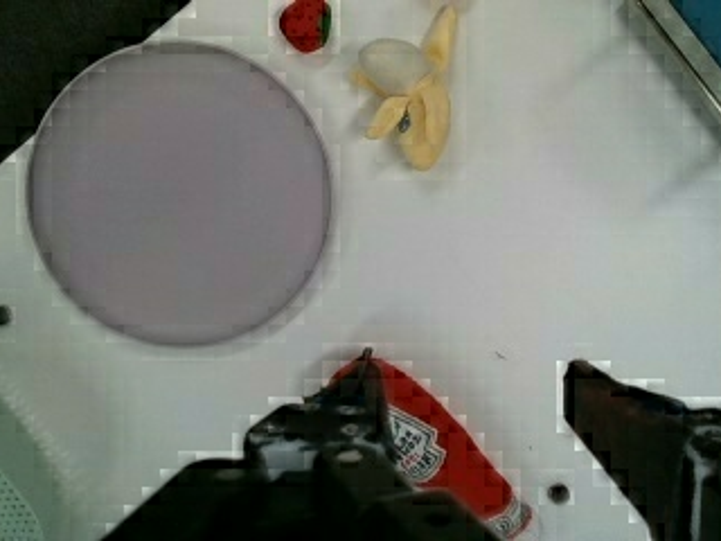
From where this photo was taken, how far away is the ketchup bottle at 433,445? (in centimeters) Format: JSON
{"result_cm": 55.5}
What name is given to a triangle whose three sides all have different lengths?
It is called a scalene triangle.
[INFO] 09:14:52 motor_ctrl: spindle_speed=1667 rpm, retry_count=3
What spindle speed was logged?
1667 rpm
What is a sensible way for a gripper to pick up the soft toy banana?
Close gently around its body, since it is soft and its peel flaps could get snagged.
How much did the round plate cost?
The photo can't tell us what the plate cost.
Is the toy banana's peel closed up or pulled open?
The peel is pulled open, with its flaps spread away from the pale inside.
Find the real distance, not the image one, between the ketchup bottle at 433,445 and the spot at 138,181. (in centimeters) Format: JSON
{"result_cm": 30.6}
